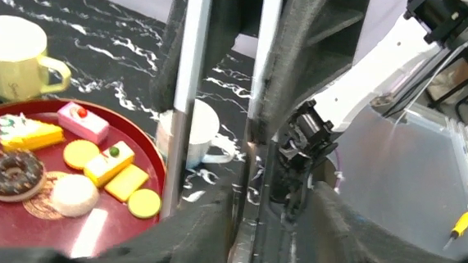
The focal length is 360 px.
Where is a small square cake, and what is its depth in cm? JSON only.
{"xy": [79, 121], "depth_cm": 51.9}
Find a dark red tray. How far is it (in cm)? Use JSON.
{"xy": [14, 224], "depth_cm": 44.3}
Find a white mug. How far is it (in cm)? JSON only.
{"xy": [205, 138], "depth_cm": 53.2}
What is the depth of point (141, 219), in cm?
50.9
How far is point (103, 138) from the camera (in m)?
0.548
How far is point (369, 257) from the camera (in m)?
0.067
